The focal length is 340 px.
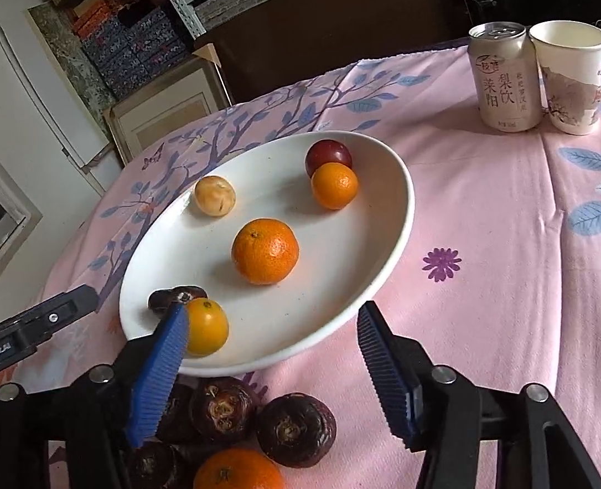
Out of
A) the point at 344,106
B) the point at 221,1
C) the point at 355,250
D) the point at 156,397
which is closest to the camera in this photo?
the point at 156,397

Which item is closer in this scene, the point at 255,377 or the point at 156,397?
the point at 156,397

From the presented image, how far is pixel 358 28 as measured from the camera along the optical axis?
0.898 meters

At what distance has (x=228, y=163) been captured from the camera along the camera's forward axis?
1.173 ft

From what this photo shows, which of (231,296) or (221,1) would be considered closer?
(231,296)

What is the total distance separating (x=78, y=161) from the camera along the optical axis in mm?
1244

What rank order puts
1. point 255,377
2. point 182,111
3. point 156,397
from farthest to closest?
point 182,111 → point 255,377 → point 156,397

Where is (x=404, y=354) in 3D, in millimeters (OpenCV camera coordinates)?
(29, 31, 89)

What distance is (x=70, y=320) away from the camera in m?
0.175

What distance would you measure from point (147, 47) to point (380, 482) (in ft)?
5.084

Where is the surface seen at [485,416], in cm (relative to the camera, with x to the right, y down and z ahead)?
(4.7, 4.4, 6.9)

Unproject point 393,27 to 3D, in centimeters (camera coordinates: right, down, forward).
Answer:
(29.8, -65.4, 86.3)

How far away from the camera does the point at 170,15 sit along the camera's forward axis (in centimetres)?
104.1

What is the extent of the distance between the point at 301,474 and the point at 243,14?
1219mm

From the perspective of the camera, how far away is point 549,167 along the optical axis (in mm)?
206

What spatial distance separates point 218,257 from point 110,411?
23.4 cm

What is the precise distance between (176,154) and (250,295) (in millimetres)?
387

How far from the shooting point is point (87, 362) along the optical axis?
0.279 meters

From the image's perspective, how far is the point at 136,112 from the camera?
1.243m

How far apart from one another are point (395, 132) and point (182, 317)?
0.287 meters

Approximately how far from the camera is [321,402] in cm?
17.8

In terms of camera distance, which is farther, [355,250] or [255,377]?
[355,250]

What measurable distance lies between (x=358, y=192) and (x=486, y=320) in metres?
0.149
